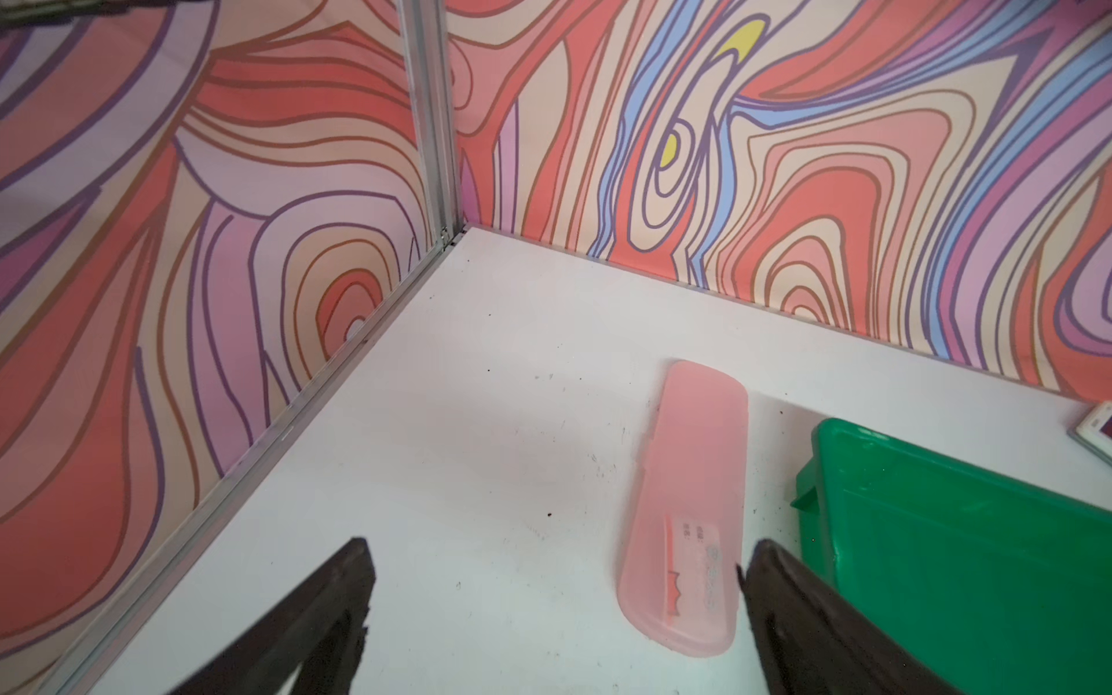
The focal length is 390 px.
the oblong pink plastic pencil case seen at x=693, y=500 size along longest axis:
21.6 cm
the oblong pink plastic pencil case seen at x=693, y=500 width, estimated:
8.4 cm
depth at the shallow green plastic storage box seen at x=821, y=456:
27.3 cm
